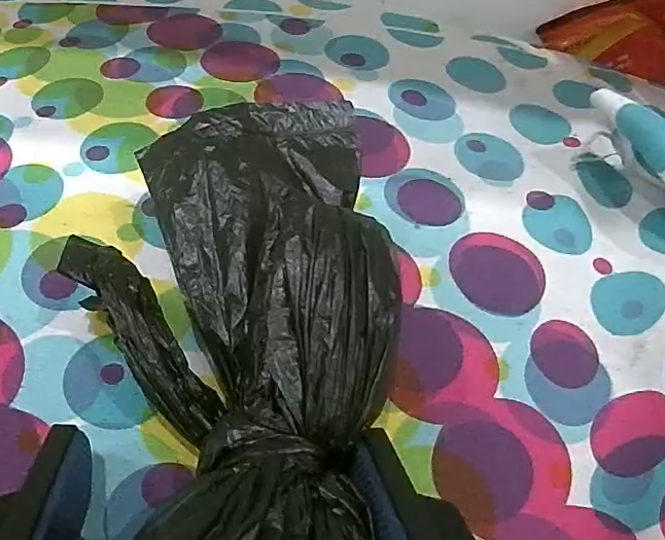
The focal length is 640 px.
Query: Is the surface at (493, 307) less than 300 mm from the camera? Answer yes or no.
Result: Yes
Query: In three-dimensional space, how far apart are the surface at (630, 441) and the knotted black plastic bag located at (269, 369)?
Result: It comes to 92 mm.
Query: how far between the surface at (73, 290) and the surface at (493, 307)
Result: About 107 mm, straight-line.
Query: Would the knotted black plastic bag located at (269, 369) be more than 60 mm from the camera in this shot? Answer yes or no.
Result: Yes
